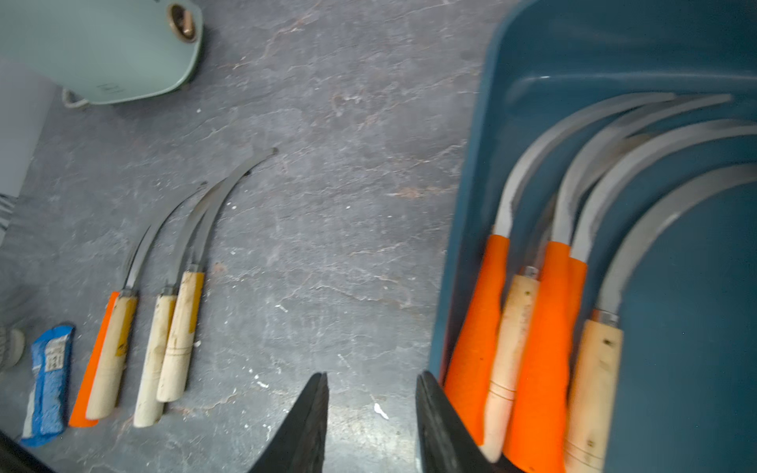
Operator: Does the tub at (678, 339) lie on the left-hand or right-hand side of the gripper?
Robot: right
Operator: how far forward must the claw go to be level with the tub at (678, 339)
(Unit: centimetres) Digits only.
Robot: 7.3
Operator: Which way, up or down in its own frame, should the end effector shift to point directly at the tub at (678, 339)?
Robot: down
